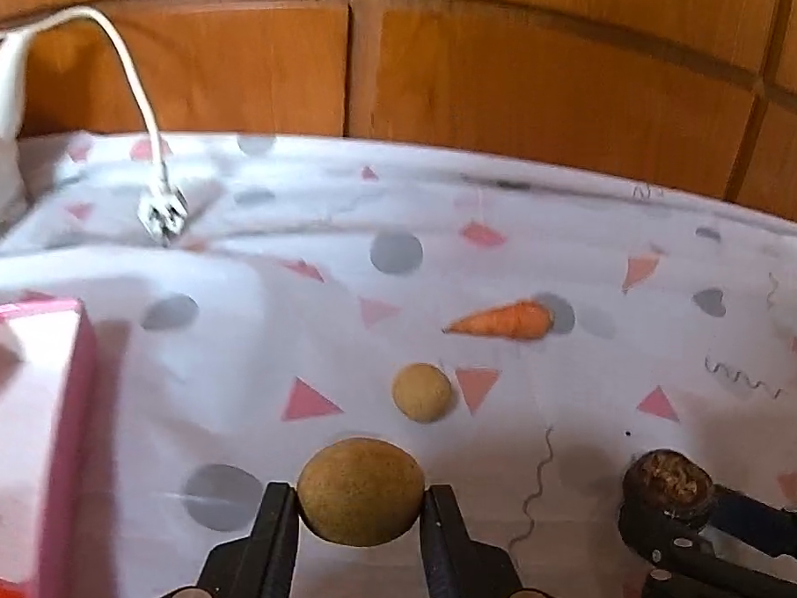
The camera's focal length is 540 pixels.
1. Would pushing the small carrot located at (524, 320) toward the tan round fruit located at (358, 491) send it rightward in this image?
No
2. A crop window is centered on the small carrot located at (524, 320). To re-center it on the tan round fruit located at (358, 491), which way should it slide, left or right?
Left
